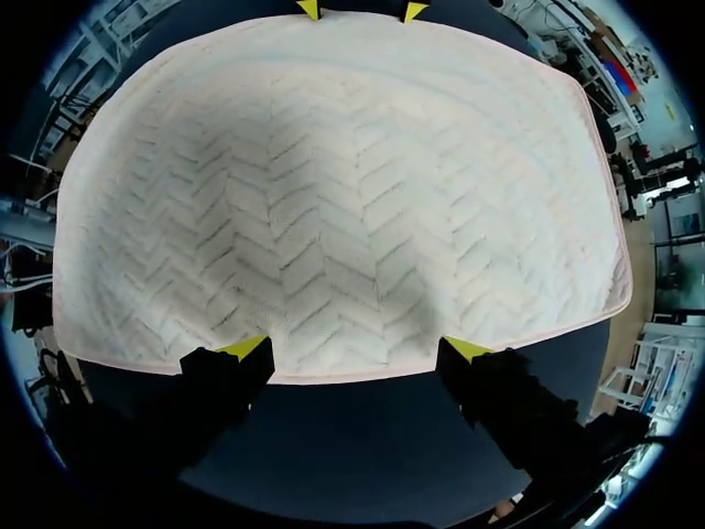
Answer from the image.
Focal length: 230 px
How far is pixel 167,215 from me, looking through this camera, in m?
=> ~0.119 m.
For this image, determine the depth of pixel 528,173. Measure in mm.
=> ~138 mm.
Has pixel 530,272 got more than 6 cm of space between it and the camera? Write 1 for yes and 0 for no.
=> 1
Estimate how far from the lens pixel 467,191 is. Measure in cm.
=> ~13.2 cm.
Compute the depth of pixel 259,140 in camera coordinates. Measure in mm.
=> ~125 mm.
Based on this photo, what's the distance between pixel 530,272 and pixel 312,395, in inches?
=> ~6.6 in.
